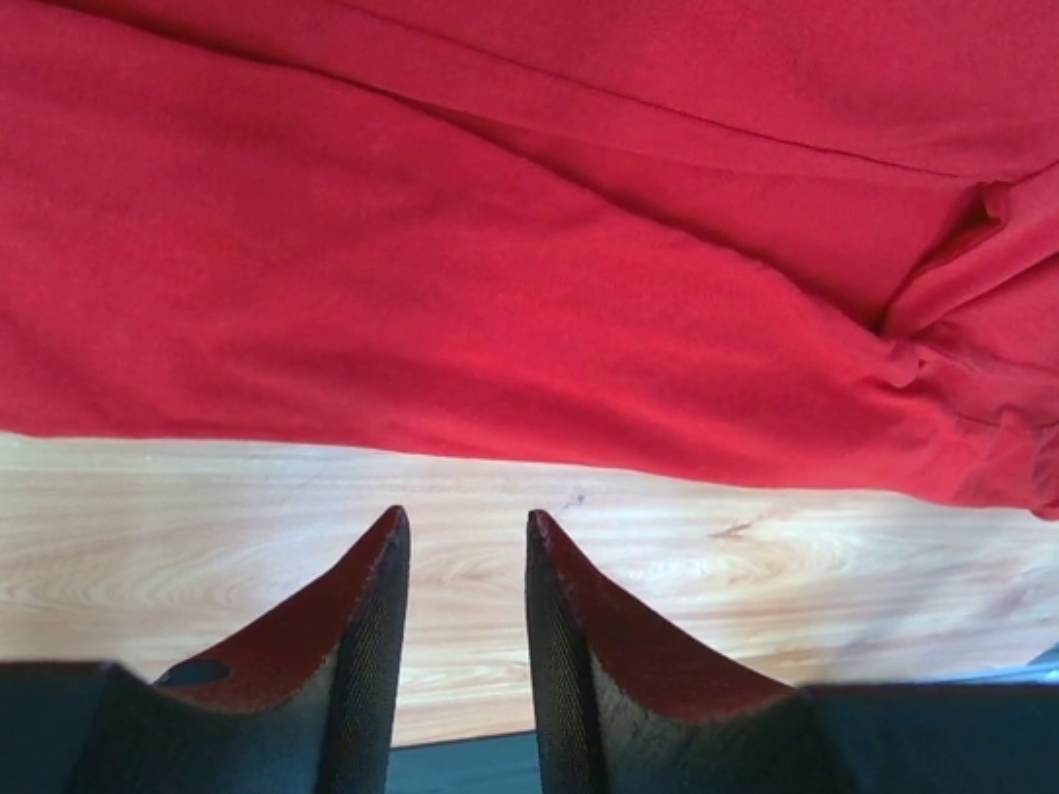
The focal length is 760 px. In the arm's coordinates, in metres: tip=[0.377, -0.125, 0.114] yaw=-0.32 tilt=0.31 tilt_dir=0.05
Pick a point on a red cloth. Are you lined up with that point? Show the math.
Red cloth: pixel (420, 201)
Going straight down, the gripper lands at: (371, 266)
Offset right in the image ~ 0.015 m
Offset up in the image ~ 0.019 m
Image right, in the arm's axes = (cos(yaw), sin(yaw)) = (cos(-0.32), sin(-0.32)) = (0.949, -0.315)
Image up, in the arm's axes = (-sin(yaw), cos(yaw)) = (0.315, 0.949)
Move = offset right * image right + offset up * image up = 0.015 * (0.949, -0.315) + 0.019 * (0.315, 0.949) = (0.020, 0.013) m
Goal = tip + move = (0.377, -0.125) + (0.020, 0.013) = (0.397, -0.112) m
Length of the move = sqrt(0.020**2 + 0.013**2) = 0.024 m
Lined up (within 0.02 m)? 0.024 >= 0.02, so no
